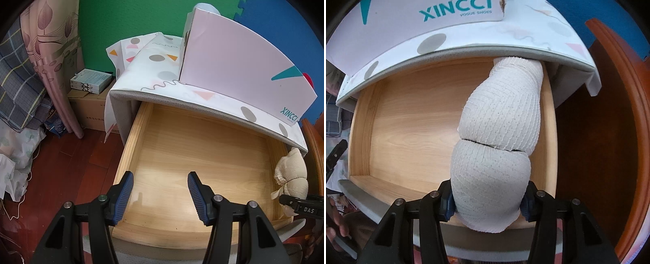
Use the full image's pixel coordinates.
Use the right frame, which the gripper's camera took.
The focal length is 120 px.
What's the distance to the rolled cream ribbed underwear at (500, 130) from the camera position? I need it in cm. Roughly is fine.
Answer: 7 cm.
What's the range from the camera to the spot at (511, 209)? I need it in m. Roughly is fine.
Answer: 0.08 m.
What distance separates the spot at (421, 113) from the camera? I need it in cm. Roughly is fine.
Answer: 22 cm.
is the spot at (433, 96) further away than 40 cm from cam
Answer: No.
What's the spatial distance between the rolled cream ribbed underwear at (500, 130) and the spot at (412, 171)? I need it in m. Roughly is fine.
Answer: 0.21 m.
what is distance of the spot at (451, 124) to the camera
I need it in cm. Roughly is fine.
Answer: 21 cm.
